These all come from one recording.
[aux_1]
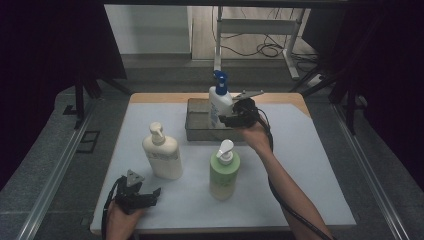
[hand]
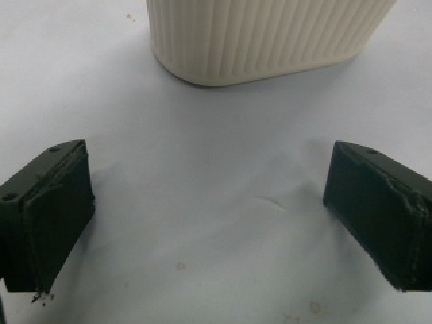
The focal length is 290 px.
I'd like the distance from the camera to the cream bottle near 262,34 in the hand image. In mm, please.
Approx. 102 mm.
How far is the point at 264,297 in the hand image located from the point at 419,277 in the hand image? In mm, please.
Approx. 41 mm.
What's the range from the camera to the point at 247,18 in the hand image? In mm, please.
Approx. 94 mm.
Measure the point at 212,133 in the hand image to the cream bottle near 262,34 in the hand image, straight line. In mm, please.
Approx. 39 mm.
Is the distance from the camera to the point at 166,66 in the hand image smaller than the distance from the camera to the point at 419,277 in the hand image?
No.
